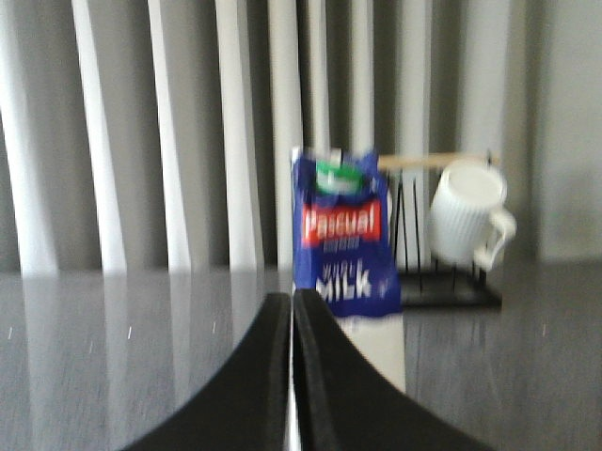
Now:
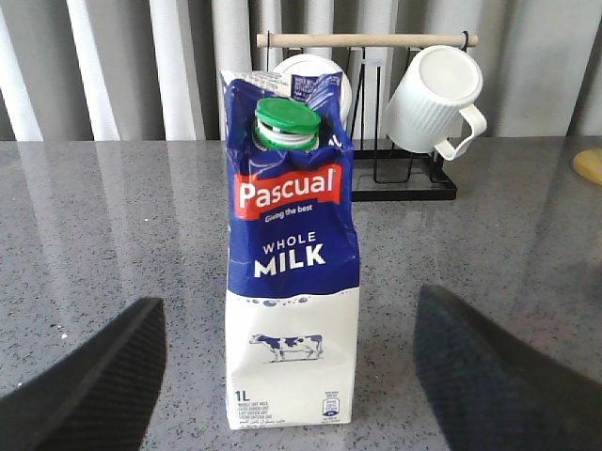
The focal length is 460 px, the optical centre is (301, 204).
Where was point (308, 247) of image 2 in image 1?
[358, 272]
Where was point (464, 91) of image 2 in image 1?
[490, 198]
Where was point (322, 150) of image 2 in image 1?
[364, 195]
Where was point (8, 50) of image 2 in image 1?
[110, 193]
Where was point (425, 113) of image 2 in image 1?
[459, 220]
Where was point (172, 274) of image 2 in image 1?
hidden
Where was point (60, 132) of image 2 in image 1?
[141, 265]
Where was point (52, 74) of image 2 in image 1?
[141, 213]
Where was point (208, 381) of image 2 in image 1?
hidden
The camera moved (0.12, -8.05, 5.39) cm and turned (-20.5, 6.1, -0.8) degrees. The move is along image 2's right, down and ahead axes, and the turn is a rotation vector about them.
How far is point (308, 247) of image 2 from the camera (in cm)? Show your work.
Same point in image 1: (358, 272)
Lens distortion: small
Corrected for the turn = (358, 272) rotated by (20.5, -6.1, 0.8) degrees = (309, 106)
Parallax in y = 106 - 247 = -141 px
Pixels from centre = 106 - 204 = -98 px
Depth = (focal length · move down - pixels from centre · move ahead) / parallax = (460 · (-8.05) - (-98) · 5.39) / (-141) = (-3703 - (-528.22)) / (-141) = -3174.78 / (-141) = 22.5 cm
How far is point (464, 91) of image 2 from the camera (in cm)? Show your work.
Same point in image 1: (490, 198)
Lens distortion: small
Corrected for the turn = (490, 198) rotated by (20.5, -6.1, 0.8) degrees = (447, 31)
Parallax in y = 31 - 91 = -60 px
Pixels from centre = 31 - 204 = -173 px
Depth = (focal length · move down - pixels from centre · move ahead) / parallax = (460 · (-8.05) - (-173) · 5.39) / (-60) = (-3703 - (-932.47)) / (-60) = -2770.53 / (-60) = 46.2 cm
